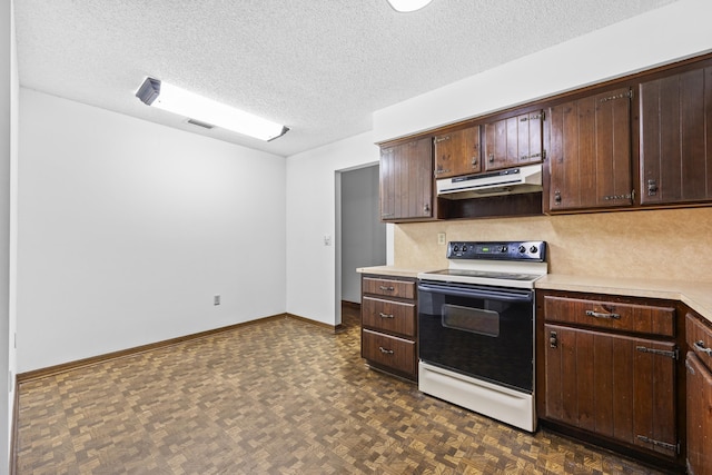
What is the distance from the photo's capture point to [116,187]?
3213mm

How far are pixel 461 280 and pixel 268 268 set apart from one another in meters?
3.14

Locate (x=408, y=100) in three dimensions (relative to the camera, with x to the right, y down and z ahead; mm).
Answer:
(489, -1266, 2947)

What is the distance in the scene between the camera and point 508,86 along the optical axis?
7.66 ft

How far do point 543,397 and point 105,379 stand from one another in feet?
11.0

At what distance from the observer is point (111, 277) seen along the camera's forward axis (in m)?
3.17

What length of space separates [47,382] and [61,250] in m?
1.11

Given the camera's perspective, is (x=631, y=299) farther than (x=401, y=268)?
No

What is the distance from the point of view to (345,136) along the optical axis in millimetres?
4031

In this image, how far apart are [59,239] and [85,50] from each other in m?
1.68

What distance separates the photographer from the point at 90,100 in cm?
296

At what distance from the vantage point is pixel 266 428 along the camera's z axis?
2.00 m

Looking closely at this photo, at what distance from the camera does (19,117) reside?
8.71 ft

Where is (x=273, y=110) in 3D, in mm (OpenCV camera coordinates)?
(-839, -1283, 3223)

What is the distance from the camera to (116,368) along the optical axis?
9.59 ft

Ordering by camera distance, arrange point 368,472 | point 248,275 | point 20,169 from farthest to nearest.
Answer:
point 248,275 > point 20,169 > point 368,472

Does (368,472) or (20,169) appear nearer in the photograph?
(368,472)

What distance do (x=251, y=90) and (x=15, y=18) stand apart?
1.42 meters

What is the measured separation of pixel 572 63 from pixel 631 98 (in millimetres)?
417

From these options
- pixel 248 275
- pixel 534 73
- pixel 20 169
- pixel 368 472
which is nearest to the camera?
pixel 368 472

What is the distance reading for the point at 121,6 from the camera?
177 centimetres

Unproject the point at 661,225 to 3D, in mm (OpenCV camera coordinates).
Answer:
(1961, -79, 2045)

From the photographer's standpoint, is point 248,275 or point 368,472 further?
point 248,275
